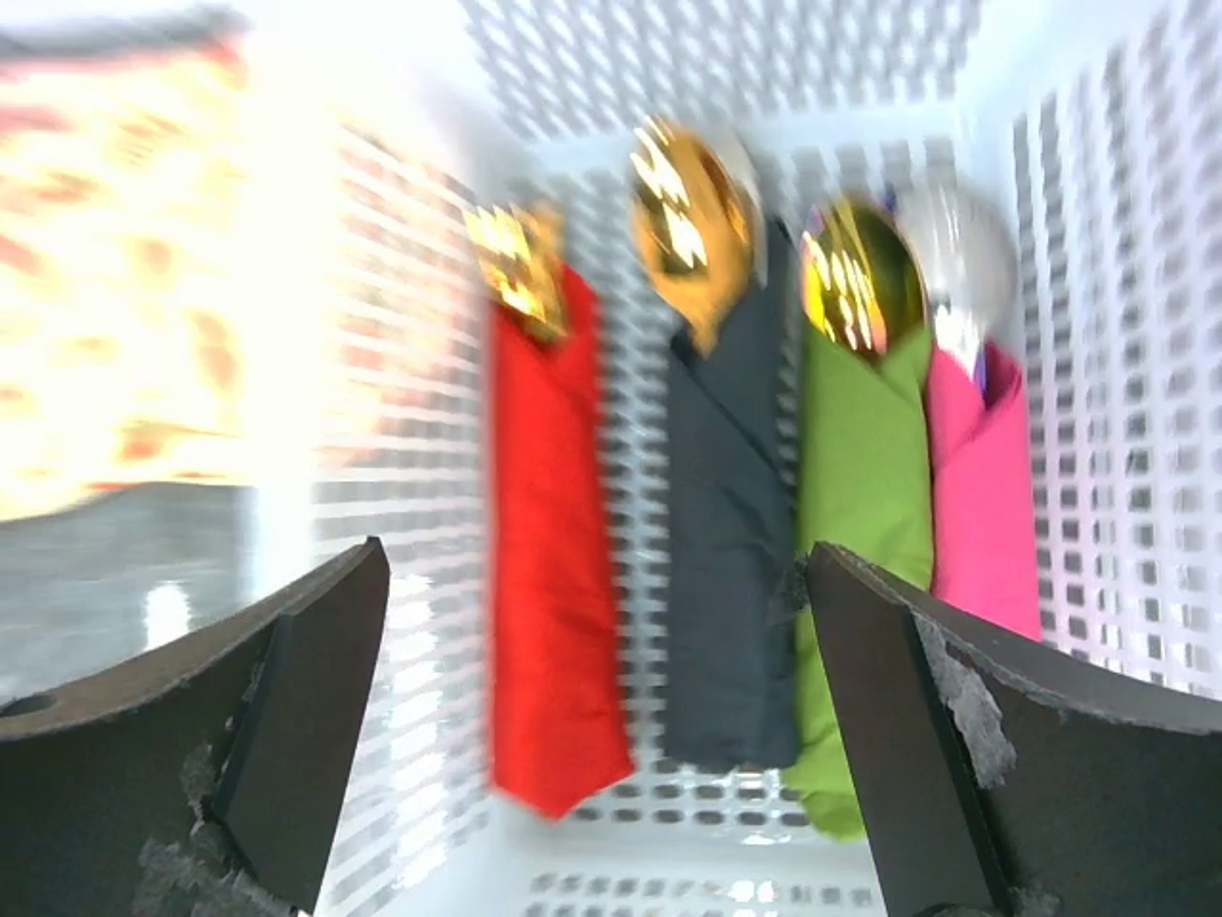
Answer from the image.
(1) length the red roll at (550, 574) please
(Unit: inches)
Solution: The longest visible dimension of the red roll at (550, 574) is 6.8 inches.
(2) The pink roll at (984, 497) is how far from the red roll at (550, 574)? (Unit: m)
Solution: Straight-line distance, the red roll at (550, 574) to the pink roll at (984, 497): 0.151 meters.
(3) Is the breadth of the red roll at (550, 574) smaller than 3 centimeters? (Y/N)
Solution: N
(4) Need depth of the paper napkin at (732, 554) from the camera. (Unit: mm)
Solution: The paper napkin at (732, 554) has a depth from the camera of 251 millimeters.
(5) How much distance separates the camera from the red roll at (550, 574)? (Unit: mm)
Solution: The red roll at (550, 574) has a depth from the camera of 272 millimeters.
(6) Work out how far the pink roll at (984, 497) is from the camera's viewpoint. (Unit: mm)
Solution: In camera coordinates, the pink roll at (984, 497) has a depth of 248 millimeters.
